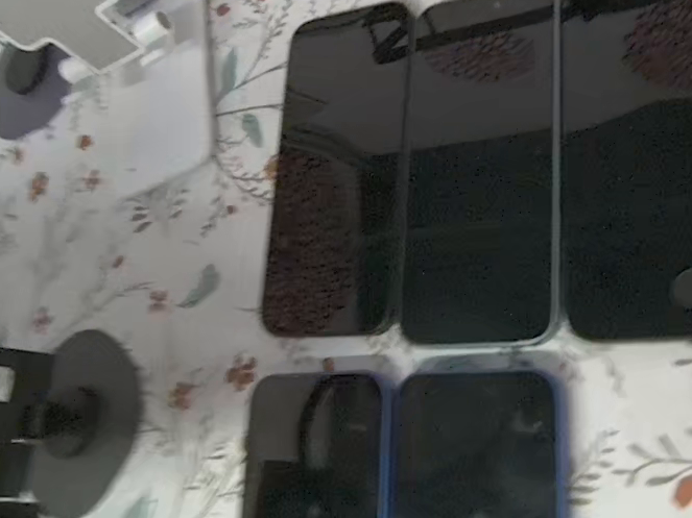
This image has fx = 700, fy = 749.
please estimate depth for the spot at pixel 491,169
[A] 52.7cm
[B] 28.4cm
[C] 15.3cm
B

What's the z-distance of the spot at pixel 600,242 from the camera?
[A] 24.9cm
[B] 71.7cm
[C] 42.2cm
A

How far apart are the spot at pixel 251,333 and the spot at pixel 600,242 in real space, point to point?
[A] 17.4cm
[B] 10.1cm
A

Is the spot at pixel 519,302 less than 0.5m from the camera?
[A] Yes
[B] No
A

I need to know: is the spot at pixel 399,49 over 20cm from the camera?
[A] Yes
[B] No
A

